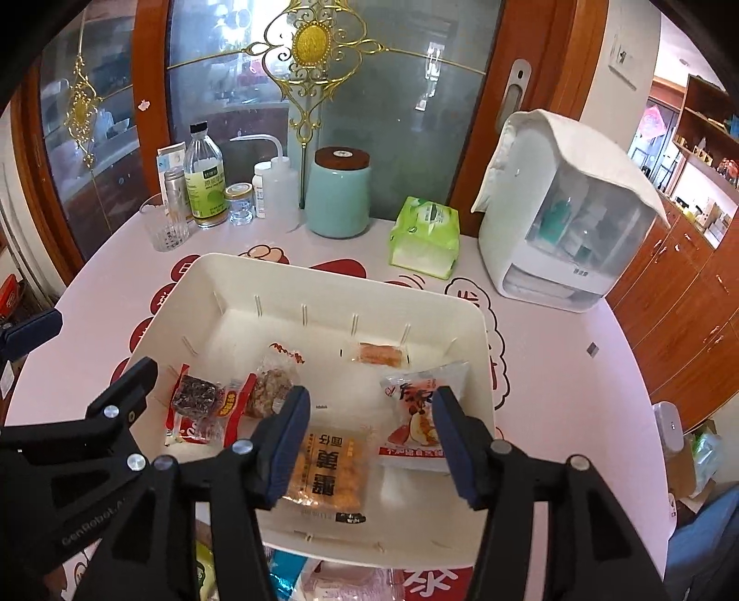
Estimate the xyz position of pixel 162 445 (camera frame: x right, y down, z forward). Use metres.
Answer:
(-0.213, 0.129, 0.208)

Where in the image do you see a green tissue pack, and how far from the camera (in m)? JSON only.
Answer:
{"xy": [427, 236], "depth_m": 0.390}

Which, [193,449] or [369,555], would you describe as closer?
[369,555]

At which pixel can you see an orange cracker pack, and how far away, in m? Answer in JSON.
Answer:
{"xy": [325, 471], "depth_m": 0.196}

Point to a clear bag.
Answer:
(273, 386)

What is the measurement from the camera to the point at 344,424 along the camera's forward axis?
23.3 centimetres

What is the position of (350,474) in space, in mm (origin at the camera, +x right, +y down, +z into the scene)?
(-16, 123, 198)

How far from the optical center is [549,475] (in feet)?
0.203

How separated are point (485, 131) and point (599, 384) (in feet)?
1.543

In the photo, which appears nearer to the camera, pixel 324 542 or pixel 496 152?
pixel 324 542

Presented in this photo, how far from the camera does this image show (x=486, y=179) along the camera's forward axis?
0.399 metres

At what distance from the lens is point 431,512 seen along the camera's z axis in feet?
0.709

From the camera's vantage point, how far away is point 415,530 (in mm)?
203

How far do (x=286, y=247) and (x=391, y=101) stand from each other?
31.4 cm

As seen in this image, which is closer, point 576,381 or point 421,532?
point 421,532

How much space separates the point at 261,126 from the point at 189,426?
1.628 feet

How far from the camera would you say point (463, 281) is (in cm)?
43.8

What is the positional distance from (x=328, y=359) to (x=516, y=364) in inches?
9.84

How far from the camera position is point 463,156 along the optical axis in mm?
440

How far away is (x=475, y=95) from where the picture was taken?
350 millimetres

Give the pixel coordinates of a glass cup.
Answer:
[164, 228]

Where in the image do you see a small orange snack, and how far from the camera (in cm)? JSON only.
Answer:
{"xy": [380, 353], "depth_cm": 31.5}

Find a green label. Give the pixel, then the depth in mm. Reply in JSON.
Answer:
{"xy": [202, 178], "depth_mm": 369}
